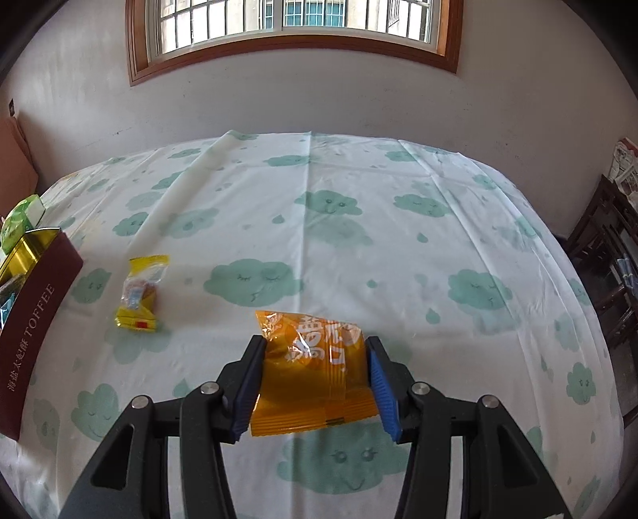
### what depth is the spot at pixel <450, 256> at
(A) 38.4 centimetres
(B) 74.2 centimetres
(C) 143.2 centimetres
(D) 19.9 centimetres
D

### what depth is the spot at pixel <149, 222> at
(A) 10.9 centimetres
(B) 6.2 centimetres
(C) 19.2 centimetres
C

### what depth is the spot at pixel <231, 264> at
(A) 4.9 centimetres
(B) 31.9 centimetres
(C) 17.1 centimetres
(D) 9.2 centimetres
C

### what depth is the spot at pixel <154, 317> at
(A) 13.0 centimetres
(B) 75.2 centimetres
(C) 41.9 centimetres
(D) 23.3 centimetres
A

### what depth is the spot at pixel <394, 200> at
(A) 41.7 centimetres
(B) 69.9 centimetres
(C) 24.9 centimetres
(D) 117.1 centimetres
C

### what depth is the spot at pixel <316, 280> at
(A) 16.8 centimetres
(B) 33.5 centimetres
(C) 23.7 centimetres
A

